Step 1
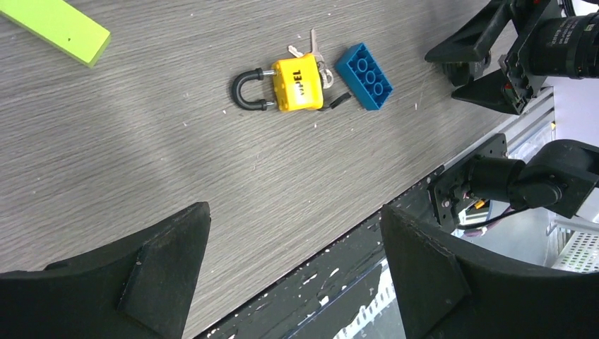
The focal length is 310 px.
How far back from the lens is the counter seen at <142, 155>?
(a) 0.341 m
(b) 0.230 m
b

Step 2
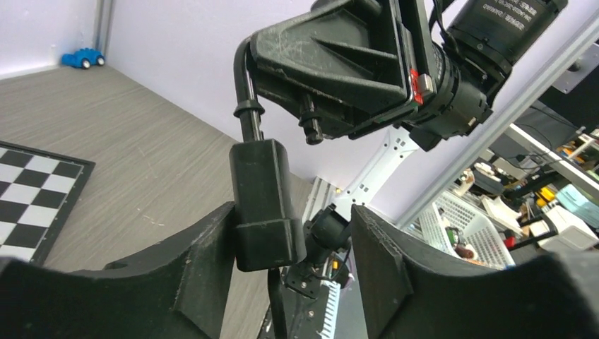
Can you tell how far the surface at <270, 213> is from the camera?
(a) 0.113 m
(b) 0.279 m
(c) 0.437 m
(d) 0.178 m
a

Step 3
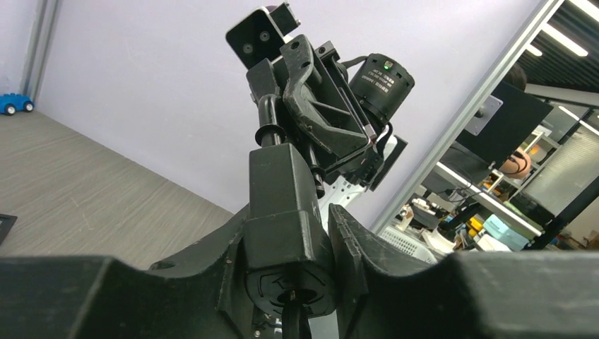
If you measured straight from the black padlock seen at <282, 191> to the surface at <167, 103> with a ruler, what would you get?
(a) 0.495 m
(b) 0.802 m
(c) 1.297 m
b

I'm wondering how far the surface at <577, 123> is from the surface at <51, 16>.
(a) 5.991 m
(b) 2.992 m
a

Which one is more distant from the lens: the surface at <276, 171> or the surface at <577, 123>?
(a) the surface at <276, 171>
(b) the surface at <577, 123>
b

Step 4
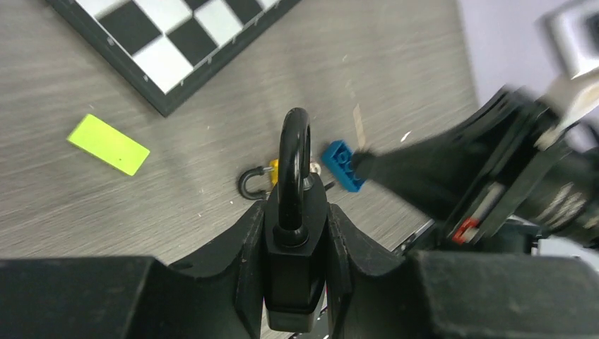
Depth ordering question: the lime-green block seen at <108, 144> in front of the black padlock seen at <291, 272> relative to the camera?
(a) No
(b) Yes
a

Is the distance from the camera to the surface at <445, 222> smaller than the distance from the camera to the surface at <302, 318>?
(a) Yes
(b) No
b

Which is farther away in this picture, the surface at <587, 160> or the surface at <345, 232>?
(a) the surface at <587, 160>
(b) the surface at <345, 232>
a

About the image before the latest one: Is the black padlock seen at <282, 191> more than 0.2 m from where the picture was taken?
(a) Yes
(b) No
b

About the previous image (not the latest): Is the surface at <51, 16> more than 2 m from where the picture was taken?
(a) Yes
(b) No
b

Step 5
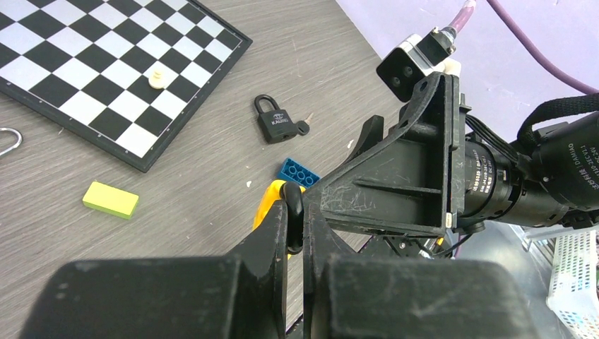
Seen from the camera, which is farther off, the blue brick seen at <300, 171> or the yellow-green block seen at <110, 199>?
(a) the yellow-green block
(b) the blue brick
b

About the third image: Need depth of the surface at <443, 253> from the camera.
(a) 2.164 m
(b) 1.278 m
b

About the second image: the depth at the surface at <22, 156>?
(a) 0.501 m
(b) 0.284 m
a

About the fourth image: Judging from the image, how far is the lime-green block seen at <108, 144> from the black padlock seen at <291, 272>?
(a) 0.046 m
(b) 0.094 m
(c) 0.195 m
c

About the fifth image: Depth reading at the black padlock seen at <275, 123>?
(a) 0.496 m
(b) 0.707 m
a

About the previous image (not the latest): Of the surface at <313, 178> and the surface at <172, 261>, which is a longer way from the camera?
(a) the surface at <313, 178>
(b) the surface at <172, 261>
b

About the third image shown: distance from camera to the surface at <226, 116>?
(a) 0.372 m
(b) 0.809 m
b

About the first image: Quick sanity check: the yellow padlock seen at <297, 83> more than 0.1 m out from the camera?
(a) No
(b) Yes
b

